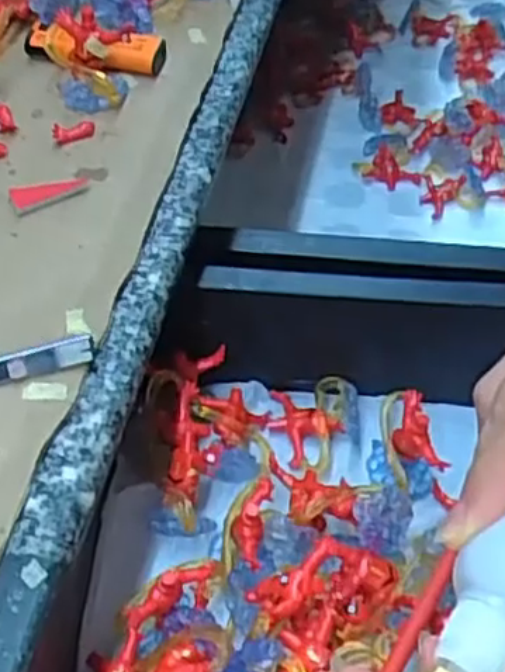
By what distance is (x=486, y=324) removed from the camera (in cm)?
46.1

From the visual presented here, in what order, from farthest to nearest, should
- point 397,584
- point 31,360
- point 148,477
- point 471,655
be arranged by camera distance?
1. point 148,477
2. point 397,584
3. point 31,360
4. point 471,655

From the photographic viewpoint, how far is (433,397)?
1.665 ft

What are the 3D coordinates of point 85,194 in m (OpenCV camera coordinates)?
(-0.084, -0.071, 0.420)

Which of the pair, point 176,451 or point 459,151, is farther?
point 459,151

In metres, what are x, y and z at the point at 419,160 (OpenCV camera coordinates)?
(0.152, -0.161, 0.794)

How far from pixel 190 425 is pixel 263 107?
1.522ft

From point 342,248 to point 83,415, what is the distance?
0.22m

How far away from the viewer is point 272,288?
1.493 feet

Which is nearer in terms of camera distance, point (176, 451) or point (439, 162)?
point (176, 451)

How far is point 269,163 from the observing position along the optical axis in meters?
0.78

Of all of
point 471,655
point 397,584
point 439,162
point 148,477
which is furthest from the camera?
point 439,162

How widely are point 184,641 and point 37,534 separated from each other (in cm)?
9.0

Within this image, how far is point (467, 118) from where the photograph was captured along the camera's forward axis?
0.78 m

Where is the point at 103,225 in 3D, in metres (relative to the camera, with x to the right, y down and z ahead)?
(-0.073, -0.054, 0.411)

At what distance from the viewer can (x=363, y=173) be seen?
779mm

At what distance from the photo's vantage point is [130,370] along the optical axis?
37.4cm

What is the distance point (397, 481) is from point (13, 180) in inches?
10.17

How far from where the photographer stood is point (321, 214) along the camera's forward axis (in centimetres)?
76.0

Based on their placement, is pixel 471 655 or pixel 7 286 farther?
pixel 7 286

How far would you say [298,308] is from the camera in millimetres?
462

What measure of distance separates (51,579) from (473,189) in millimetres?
558

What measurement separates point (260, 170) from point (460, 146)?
17.8 cm
